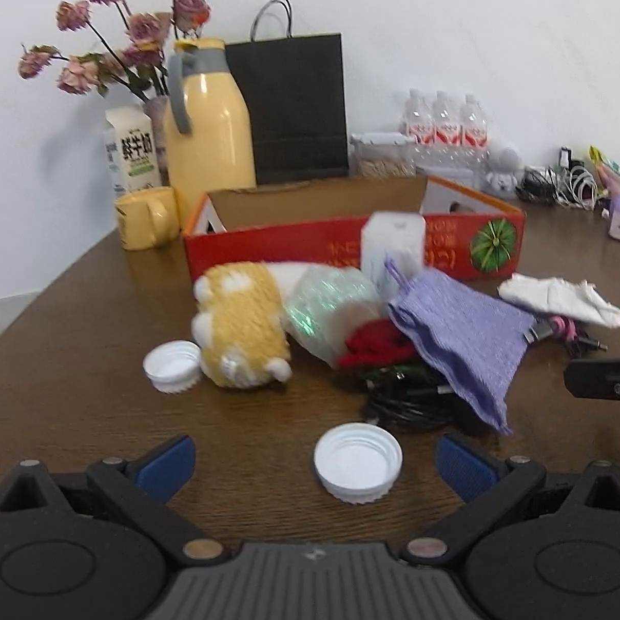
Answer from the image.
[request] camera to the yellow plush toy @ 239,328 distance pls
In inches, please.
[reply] 8.5in
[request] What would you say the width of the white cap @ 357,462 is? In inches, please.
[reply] 1.6in
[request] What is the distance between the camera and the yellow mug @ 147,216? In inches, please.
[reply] 19.1in
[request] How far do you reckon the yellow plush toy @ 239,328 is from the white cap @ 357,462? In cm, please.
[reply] 10.0cm
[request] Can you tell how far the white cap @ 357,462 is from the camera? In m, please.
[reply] 0.172m
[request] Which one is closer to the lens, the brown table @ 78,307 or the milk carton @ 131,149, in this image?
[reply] The brown table
